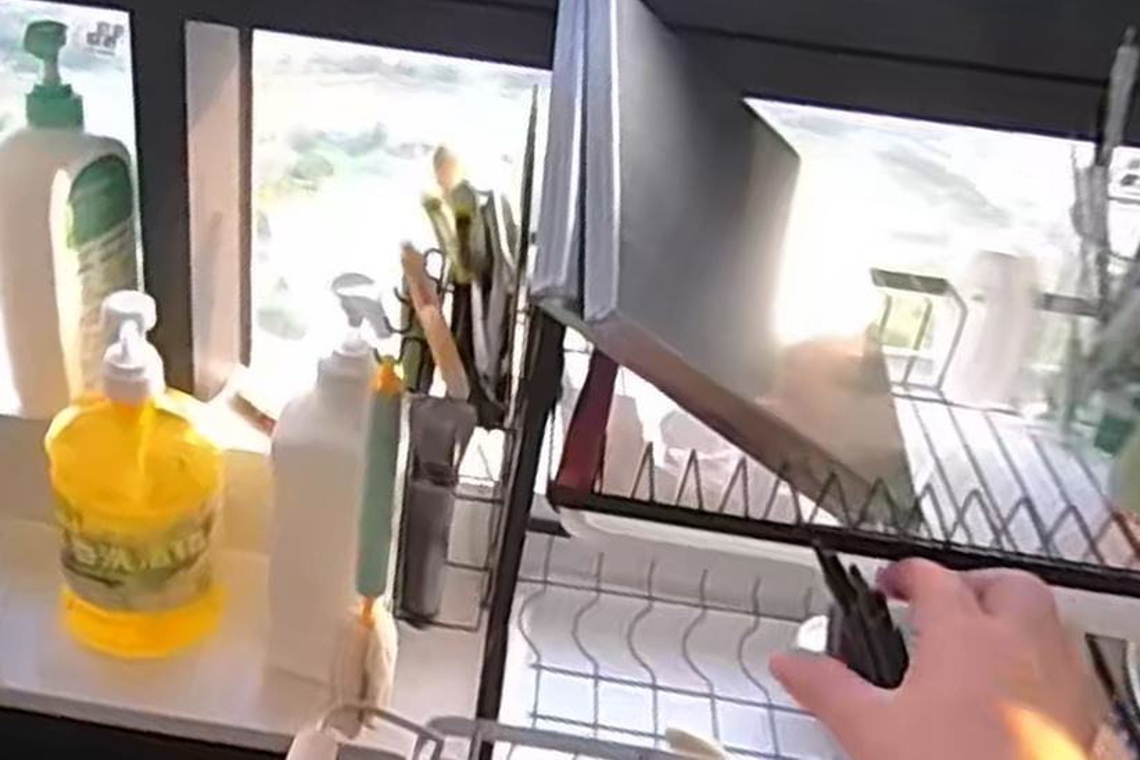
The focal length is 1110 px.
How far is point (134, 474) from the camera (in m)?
0.67
